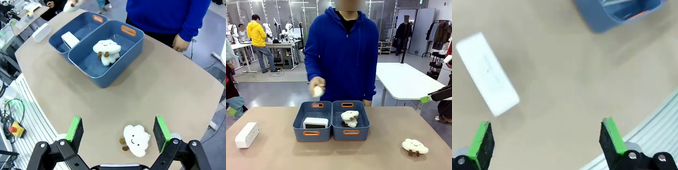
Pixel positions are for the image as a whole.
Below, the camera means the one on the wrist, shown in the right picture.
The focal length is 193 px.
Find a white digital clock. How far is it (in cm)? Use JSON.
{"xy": [488, 74], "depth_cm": 28.8}
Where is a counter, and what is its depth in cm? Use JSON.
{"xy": [552, 80], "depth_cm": 38.7}
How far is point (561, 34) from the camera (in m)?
0.406
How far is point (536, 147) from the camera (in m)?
0.361
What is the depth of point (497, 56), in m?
0.366
